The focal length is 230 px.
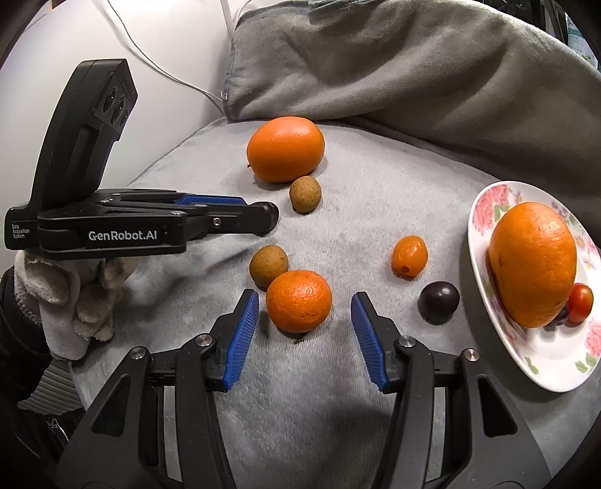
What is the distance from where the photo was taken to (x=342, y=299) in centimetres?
13.8

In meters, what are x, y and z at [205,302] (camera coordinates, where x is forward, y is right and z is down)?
(0.146, -0.067, 0.045)

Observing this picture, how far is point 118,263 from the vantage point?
0.379 ft

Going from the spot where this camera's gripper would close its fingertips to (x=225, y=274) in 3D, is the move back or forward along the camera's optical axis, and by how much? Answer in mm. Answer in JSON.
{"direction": "forward", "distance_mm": 32}

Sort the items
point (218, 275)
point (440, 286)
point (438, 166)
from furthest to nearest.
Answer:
1. point (438, 166)
2. point (218, 275)
3. point (440, 286)

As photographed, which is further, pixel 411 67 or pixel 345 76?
pixel 345 76

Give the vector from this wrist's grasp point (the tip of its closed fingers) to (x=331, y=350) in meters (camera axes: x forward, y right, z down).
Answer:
(-0.012, 0.015, 0.026)

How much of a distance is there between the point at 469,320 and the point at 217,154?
0.326 meters

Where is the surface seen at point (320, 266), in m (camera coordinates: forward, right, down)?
(0.156, 0.012, 0.020)

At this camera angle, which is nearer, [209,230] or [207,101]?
[209,230]

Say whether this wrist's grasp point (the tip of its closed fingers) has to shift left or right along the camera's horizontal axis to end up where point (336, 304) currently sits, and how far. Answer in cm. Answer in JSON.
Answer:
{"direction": "right", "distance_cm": 2.0}

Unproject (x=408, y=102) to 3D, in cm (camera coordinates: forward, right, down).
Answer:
(20.7, 11.9, -15.1)

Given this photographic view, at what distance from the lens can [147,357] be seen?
60mm

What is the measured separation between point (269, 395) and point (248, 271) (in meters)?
0.087

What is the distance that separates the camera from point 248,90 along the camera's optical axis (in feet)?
1.007

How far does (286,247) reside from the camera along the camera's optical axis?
17.1 centimetres

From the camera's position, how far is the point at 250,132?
31.2cm

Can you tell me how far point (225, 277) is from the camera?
15.9cm

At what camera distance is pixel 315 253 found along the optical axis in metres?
0.163

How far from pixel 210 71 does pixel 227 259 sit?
0.374 meters

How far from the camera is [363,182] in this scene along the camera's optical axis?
20.6cm

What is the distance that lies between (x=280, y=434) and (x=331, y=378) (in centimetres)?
4.3

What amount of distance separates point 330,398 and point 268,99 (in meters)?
0.367

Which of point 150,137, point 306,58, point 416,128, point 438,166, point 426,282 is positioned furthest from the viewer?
point 150,137

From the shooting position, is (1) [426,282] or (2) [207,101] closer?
(1) [426,282]

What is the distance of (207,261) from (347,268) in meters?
0.106

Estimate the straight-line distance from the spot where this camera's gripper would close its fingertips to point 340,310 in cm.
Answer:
2.3
